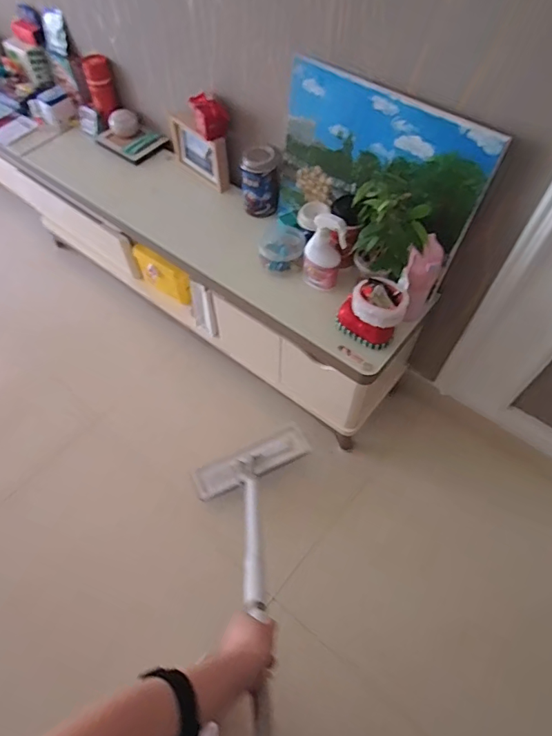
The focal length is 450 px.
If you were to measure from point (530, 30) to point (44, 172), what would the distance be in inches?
56.22

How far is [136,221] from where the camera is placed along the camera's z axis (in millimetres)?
1474

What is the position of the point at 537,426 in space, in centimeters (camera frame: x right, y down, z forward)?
(70.6, 16.0, 122.4)

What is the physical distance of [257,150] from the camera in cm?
121.6

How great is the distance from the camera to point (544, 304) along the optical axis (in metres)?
0.970

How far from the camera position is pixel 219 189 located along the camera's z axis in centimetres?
133.7

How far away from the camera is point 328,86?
3.244ft

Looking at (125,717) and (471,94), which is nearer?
(125,717)

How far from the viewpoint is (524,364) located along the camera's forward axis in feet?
3.613

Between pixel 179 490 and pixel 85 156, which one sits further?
pixel 179 490

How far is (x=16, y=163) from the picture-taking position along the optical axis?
5.074 feet

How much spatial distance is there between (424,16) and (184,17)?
649 millimetres

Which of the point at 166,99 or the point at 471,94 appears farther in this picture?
the point at 166,99

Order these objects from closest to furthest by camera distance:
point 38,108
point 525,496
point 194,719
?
point 194,719 < point 525,496 < point 38,108

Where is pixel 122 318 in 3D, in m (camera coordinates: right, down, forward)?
(-0.703, -0.222, 2.039)

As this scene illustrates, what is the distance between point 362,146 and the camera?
1.000 meters

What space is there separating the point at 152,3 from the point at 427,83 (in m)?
0.807

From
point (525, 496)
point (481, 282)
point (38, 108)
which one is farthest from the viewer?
point (38, 108)

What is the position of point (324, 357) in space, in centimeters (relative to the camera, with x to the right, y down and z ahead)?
(12.0, -2.3, 112.4)

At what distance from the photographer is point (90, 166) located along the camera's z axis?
4.983 feet

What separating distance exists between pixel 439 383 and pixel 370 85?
31.38 inches

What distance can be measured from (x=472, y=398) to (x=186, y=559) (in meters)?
1.244

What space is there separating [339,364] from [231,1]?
2.775ft
